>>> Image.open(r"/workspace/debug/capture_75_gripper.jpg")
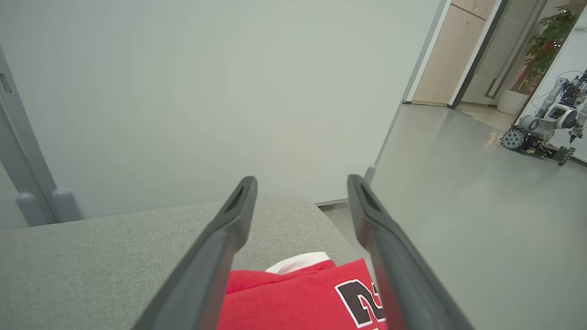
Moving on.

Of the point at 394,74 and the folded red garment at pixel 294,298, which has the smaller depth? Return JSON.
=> {"result": "folded red garment at pixel 294,298"}
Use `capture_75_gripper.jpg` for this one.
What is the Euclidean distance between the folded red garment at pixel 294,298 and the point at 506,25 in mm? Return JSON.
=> {"result_mm": 4811}
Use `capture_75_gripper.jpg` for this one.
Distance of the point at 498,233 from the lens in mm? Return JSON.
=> {"result_mm": 1295}
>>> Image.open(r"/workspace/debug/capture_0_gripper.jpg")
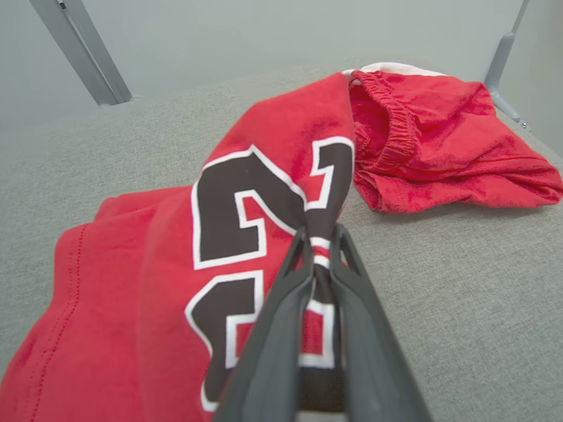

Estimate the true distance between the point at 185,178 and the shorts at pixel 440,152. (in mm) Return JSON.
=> {"result_mm": 203}
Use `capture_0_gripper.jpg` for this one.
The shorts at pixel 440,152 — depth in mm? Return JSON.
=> {"result_mm": 194}
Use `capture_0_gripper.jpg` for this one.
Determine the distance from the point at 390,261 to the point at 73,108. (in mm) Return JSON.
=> {"result_mm": 724}
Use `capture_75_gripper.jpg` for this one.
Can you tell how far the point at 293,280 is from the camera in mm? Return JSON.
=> {"result_mm": 243}
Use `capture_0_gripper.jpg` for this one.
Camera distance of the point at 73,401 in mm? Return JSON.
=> {"result_mm": 143}
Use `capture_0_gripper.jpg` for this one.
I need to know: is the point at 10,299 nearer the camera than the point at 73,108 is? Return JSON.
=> {"result": true}
